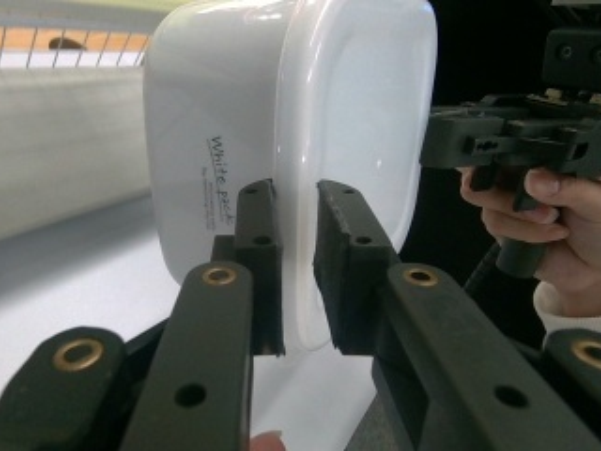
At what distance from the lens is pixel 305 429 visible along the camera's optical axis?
1.212 ft

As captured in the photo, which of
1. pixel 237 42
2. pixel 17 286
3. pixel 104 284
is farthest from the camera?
pixel 104 284

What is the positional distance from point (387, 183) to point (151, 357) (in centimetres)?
14.8

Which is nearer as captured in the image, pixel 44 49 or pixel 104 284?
pixel 104 284

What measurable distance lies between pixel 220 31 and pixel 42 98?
304 millimetres

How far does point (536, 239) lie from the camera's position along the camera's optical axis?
0.256 meters

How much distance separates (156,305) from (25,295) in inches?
3.88

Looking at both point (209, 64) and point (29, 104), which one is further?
point (29, 104)

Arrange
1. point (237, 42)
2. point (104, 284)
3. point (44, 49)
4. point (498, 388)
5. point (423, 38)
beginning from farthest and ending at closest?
point (44, 49)
point (104, 284)
point (423, 38)
point (237, 42)
point (498, 388)

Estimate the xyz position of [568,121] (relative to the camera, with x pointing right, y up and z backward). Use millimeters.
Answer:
(136, 53, -218)

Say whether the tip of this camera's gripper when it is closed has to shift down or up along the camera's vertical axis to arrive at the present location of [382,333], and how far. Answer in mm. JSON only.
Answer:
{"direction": "down", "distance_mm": 27}

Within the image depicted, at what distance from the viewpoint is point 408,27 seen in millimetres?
169

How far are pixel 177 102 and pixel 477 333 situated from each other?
13.2 cm

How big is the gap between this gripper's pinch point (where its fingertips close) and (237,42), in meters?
0.062

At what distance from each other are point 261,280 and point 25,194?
296mm

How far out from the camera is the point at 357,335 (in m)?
0.090

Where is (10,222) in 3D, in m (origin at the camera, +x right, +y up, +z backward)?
(-0.211, 0.002, -0.279)

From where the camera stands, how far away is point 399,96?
18.0 cm

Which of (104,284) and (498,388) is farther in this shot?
(104,284)

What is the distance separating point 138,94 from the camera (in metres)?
0.439

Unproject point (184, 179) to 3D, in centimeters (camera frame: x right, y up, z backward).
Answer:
(-4.6, 1.8, -16.0)

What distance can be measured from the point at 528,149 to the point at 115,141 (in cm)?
34.1

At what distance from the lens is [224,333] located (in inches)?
2.40

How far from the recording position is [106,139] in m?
0.375

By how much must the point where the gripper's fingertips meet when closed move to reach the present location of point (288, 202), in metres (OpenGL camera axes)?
(0.000, 0.002, -0.008)

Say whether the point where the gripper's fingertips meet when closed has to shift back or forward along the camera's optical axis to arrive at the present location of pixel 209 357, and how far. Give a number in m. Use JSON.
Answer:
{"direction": "back", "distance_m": 0.052}

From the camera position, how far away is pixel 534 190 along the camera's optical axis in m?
0.217
